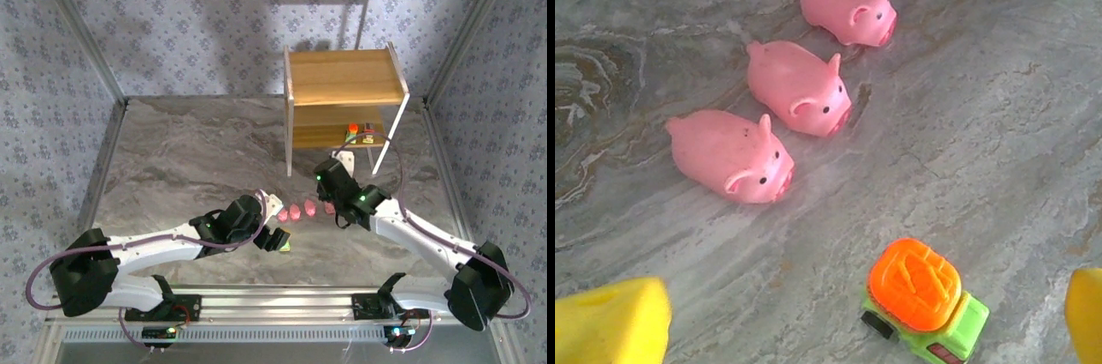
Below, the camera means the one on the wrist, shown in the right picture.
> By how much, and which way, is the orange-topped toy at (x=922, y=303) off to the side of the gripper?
right by 1.9 cm
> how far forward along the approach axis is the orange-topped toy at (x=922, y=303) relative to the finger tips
3.9 cm
